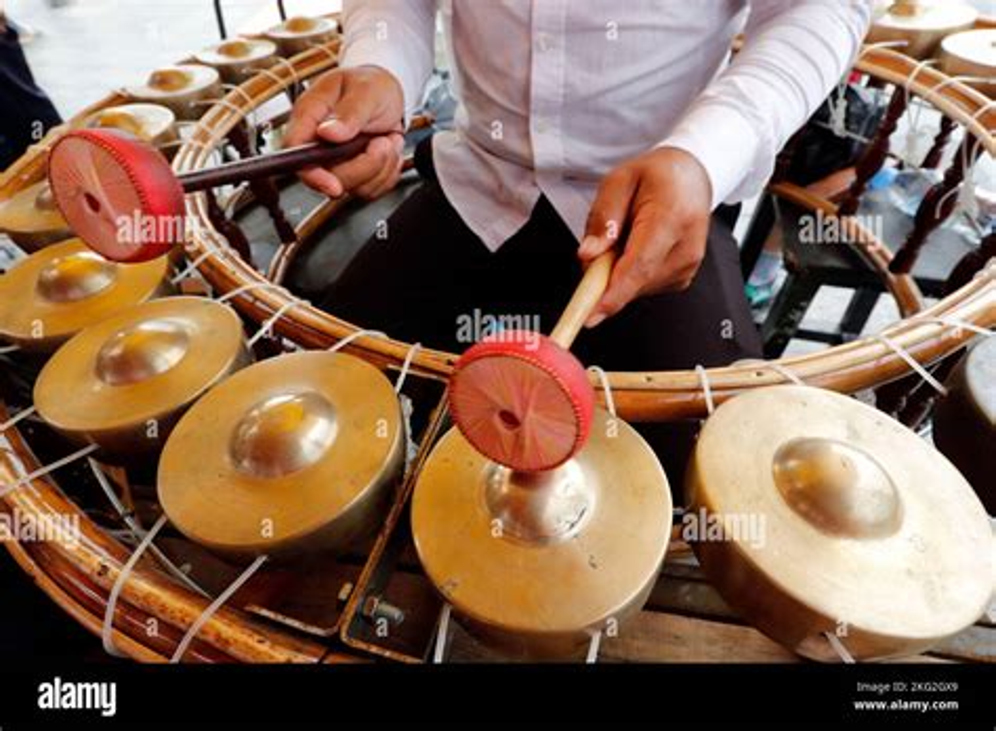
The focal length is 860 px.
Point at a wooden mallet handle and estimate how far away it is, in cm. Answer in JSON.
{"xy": [274, 164], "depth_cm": 67.1}
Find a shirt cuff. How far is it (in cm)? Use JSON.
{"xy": [721, 150], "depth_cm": 70.8}
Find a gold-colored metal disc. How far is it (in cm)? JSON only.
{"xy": [545, 538], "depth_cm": 51.9}
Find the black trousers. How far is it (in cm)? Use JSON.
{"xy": [536, 290], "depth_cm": 94.1}
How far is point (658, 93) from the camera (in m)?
0.875
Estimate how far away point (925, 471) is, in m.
0.555
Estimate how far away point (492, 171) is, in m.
0.956
